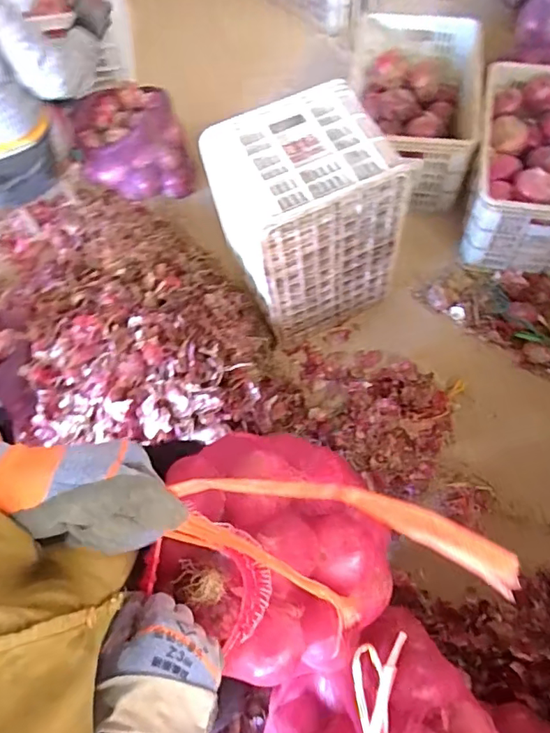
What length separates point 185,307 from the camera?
1293 millimetres

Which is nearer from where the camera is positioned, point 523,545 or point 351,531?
point 351,531

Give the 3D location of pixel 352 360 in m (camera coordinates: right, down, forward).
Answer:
(0.218, -0.014, 1.391)

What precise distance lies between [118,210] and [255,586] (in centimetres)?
156.7

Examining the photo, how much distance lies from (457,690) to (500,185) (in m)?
1.215

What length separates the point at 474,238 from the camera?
140.5cm

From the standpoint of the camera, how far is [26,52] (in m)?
1.245

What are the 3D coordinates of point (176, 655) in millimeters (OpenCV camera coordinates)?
(-70, 207, 359)

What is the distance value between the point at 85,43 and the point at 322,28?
3.564ft

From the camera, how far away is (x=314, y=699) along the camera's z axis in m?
0.627

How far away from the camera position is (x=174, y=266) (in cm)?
152.0

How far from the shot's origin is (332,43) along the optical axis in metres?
2.045

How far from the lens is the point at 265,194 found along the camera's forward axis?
102.6cm

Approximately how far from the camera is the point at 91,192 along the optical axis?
1.757 meters

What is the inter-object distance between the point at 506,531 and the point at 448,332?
22.21 inches

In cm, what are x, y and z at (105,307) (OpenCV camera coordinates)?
(-41.3, -14.4, 127.6)

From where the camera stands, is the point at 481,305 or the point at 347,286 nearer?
the point at 347,286

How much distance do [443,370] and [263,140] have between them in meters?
0.803

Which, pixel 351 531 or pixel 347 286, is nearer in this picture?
pixel 351 531

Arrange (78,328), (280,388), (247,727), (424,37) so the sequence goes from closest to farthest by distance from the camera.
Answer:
(247,727)
(78,328)
(280,388)
(424,37)

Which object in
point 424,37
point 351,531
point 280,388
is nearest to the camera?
point 351,531

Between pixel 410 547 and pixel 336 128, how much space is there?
0.977m

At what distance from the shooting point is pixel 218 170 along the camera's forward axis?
3.696 feet
